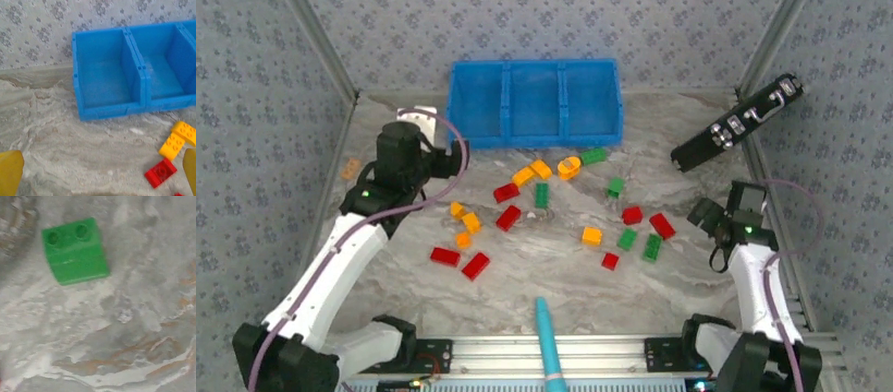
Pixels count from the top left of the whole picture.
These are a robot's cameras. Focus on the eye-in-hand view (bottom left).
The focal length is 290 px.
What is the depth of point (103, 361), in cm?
17.7
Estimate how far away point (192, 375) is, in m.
0.17
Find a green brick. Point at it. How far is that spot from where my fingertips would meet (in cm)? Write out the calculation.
Where the fingertips would meet: pixel (86, 367), depth ≈ 9.3 cm
Green brick: pixel (75, 251), depth ≈ 16.0 cm
Forward = object depth - fingertip depth = 16.0 - 9.3 = 6.7 cm
Right of the fingertips ≈ -0.5 cm
Down from the fingertips ≈ -3.9 cm
Distance = √(forward² + right² + down²) = √(6.7² + (-0.5)² + (-3.9)²) = 7.8 cm
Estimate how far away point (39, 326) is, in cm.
18.7
